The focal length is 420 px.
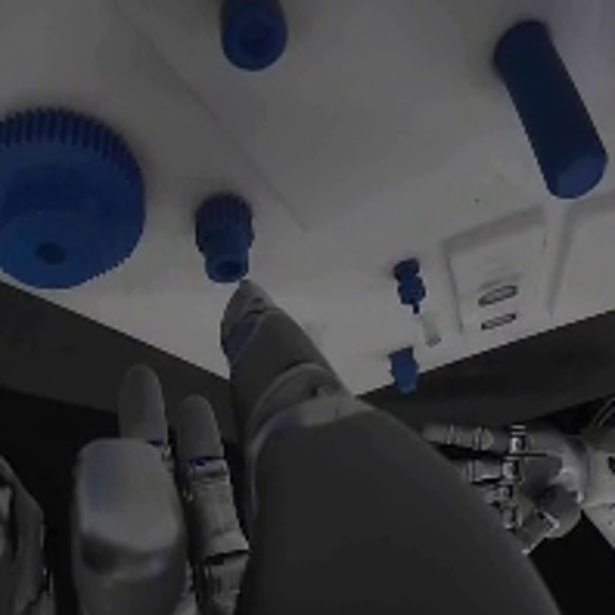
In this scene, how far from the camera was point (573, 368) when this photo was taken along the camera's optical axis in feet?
1.464

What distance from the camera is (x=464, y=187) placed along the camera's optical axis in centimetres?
17.5

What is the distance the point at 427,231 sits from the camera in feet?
0.650

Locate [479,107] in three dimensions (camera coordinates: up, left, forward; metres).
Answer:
(0.052, -0.052, 0.123)

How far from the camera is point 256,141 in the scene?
124 mm

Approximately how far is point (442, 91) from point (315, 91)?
0.037 meters

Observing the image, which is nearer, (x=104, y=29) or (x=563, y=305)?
(x=104, y=29)

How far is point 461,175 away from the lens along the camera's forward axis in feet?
0.554

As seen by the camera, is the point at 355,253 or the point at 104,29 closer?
the point at 104,29

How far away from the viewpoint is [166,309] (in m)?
0.205

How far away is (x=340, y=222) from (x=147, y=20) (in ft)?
0.358

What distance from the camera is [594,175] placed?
0.090 meters

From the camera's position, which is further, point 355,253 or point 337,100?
point 355,253

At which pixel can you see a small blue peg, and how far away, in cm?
(222, 228), 15.2 cm

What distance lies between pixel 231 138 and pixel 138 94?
29 millimetres

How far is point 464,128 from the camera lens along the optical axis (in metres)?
0.130

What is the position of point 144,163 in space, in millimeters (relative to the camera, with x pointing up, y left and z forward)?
(41, 53, 134)

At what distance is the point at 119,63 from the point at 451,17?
0.280 ft
